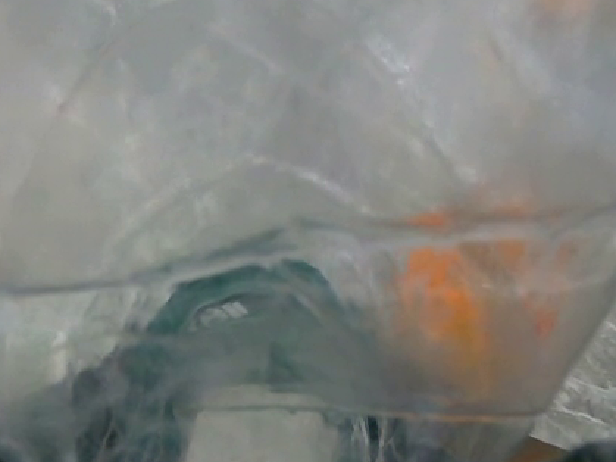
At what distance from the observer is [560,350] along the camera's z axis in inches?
10.98

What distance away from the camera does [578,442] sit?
0.24m

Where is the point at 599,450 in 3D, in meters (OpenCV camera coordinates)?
(0.017, 0.013, 0.034)

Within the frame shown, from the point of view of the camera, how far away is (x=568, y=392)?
0.837 feet

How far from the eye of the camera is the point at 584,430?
9.72 inches

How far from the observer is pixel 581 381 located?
0.26m

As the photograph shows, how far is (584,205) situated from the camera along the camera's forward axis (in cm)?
30.4

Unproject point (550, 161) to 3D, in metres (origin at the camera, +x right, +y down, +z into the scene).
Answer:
(0.130, -0.037, 0.316)

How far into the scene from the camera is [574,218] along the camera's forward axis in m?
0.30

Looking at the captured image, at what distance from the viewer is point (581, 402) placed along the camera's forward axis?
252 mm

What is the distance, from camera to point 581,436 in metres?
0.25
